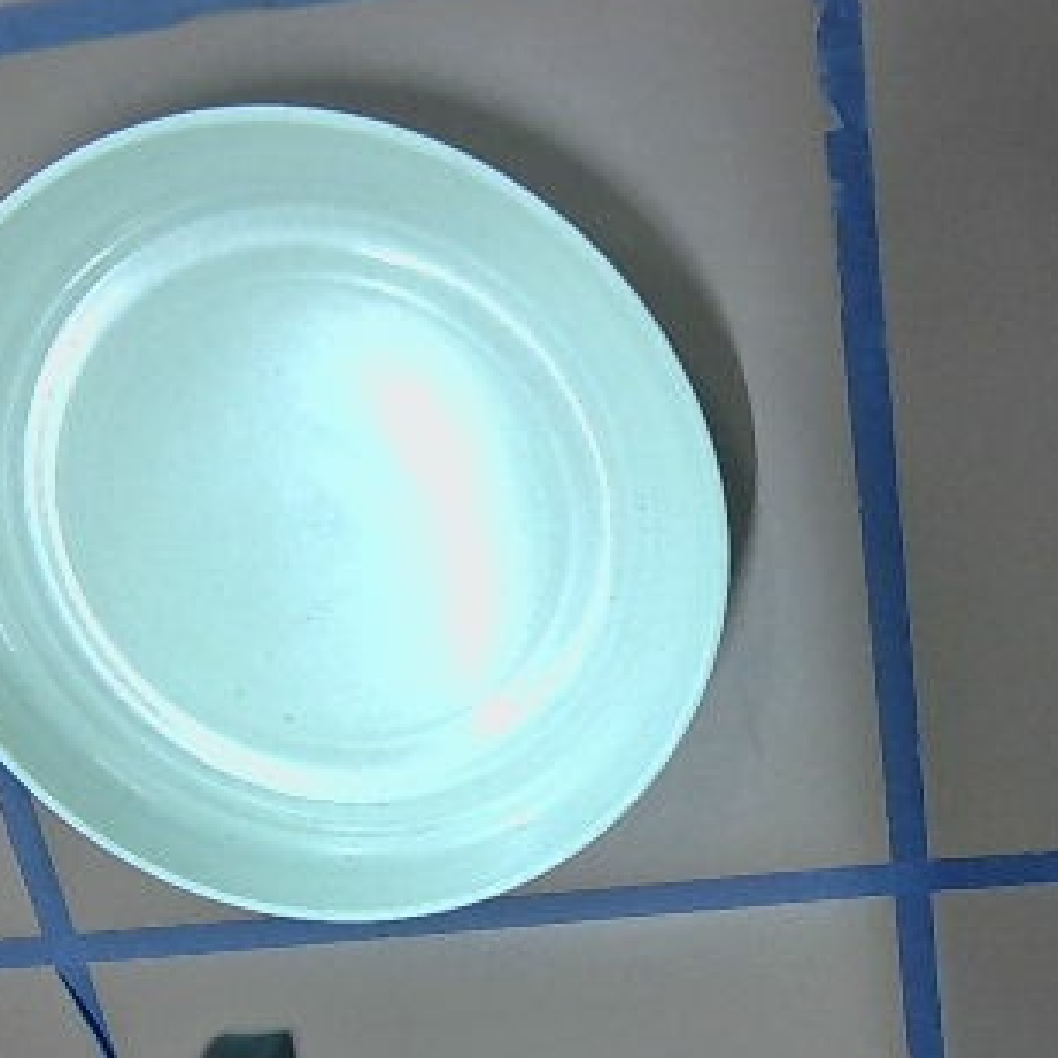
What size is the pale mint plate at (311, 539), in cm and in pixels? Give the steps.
Real size ≈ 19.6 cm
Opposite edges: (0, 205), (614, 820)
Size in the image = sqrt((614 - 0)^2 + (820 - 205)^2) = 869 px
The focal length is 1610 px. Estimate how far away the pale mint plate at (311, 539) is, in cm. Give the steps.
Depth = focal length * real size / size in the image = 1610 * 19.6 / 869 = 36.3 cm
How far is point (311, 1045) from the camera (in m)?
0.462
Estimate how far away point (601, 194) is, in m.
0.360
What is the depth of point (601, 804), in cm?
39.7
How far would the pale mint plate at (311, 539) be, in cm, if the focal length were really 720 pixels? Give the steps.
Depth = focal length * real size / size in the image = 720 * 19.6 / 869 = 16.2 cm
